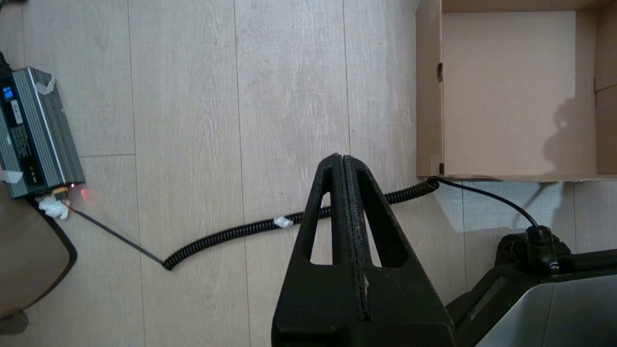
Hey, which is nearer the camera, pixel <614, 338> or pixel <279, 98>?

pixel <614, 338>

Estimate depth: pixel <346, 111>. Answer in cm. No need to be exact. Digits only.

62

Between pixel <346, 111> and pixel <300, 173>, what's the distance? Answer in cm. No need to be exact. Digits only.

15

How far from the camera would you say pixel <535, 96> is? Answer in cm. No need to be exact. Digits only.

59

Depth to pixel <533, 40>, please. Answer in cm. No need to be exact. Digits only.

59

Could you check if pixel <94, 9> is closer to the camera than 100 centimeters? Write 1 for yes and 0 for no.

1

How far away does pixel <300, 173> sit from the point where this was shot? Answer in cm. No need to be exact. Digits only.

63

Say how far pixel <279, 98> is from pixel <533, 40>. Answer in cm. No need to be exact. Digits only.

48

